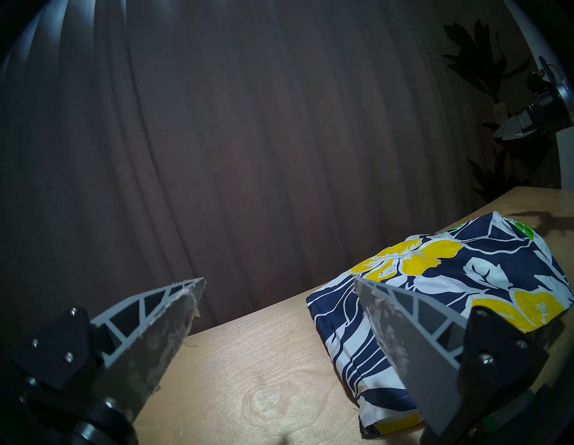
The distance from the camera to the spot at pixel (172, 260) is 0.824 metres.
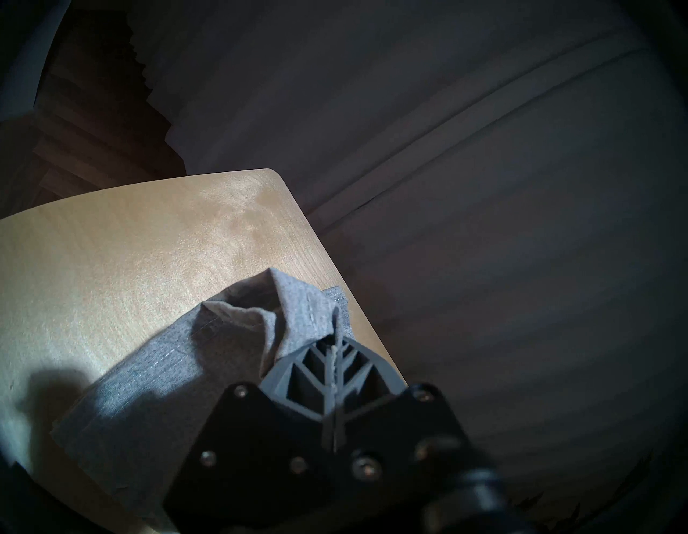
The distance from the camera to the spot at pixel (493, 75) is 0.597 metres.
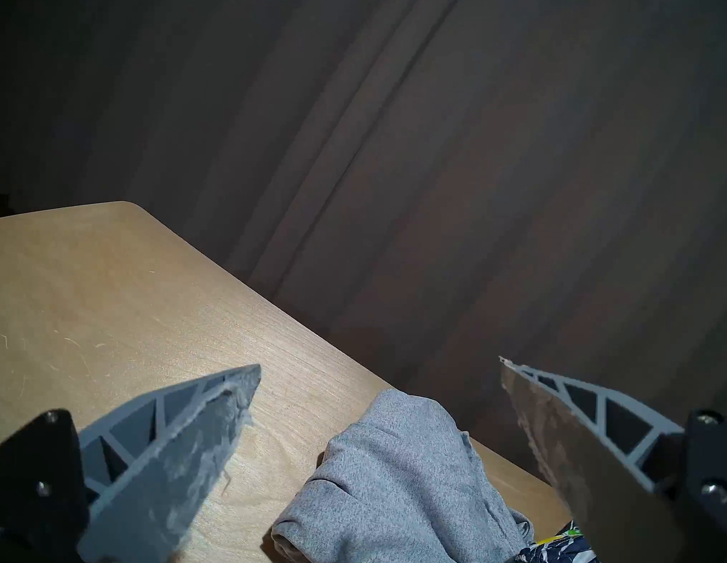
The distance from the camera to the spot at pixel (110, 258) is 0.320 metres.
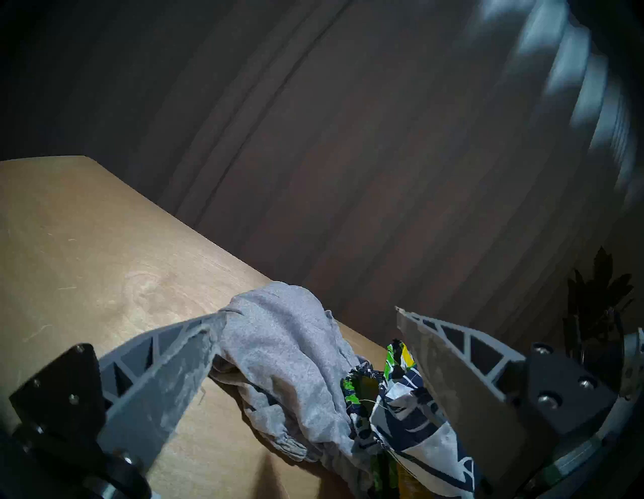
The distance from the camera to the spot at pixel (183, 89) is 0.761 metres.
